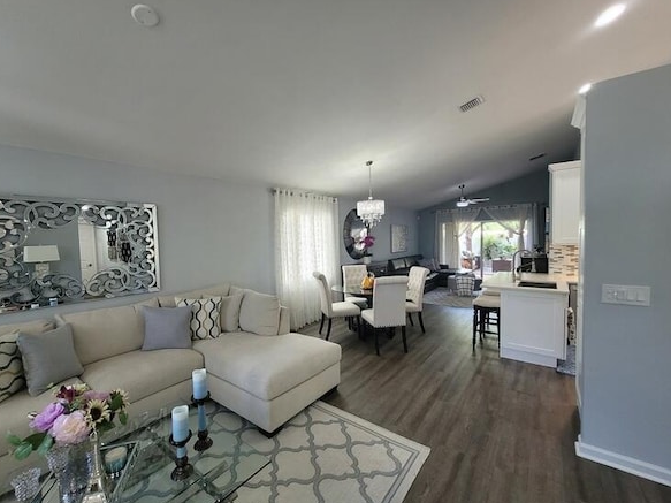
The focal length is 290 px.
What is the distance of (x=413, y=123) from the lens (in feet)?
10.8

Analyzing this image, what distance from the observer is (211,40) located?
1.67 meters

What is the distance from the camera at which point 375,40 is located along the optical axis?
1.91m

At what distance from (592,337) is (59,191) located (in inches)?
174

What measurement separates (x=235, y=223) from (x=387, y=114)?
244 centimetres

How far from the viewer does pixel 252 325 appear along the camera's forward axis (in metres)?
3.07

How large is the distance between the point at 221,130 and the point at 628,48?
340cm

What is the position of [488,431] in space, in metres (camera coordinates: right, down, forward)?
(1.18, 1.39, 2.27)

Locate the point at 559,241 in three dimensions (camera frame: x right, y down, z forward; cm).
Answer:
(291, -13, 388)

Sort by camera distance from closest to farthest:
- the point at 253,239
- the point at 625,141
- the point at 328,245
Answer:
the point at 625,141
the point at 253,239
the point at 328,245

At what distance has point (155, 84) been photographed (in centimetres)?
193

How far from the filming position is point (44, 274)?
2385 mm

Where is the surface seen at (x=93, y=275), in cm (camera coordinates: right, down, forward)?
(-237, 24, 268)

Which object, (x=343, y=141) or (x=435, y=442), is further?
(x=343, y=141)

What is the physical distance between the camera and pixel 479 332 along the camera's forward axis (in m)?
4.30

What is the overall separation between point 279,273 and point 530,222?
6.87m

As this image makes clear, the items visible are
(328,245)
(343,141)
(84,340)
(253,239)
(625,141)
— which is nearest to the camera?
(625,141)

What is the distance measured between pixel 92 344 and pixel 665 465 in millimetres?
4209

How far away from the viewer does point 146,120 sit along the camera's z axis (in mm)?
2284

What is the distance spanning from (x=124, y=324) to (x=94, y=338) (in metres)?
0.25

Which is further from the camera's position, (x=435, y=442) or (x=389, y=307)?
(x=389, y=307)

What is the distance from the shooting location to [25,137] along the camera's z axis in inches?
86.7

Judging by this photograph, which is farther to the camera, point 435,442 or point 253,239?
point 253,239
